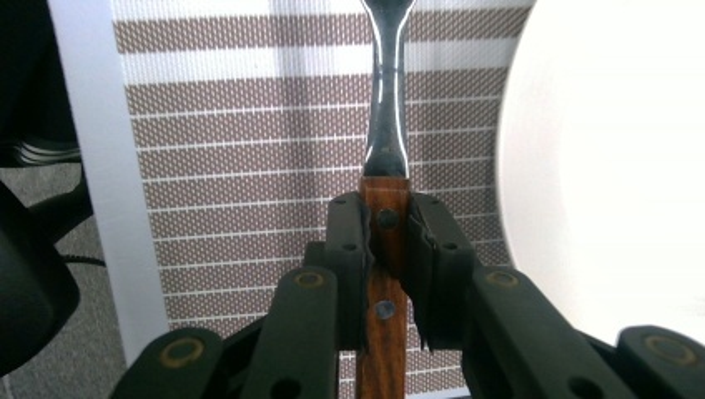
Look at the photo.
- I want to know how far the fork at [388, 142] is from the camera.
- Roughly 9.4 centimeters
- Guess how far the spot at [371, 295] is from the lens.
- Roughly 9.3 centimeters
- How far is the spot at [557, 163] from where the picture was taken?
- Roughly 13.5 centimeters
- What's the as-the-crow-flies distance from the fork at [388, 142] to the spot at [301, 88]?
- Roughly 6.8 centimeters
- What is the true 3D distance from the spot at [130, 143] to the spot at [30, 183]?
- Roughly 80.5 centimeters
